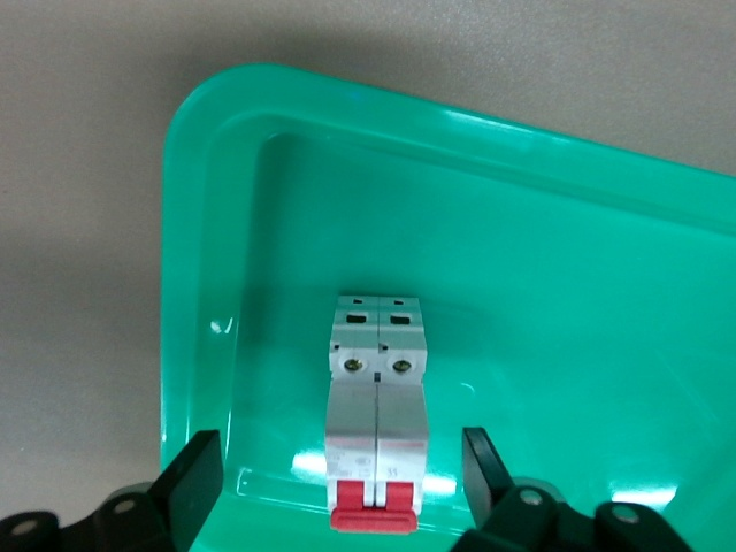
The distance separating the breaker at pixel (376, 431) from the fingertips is 18 millimetres.
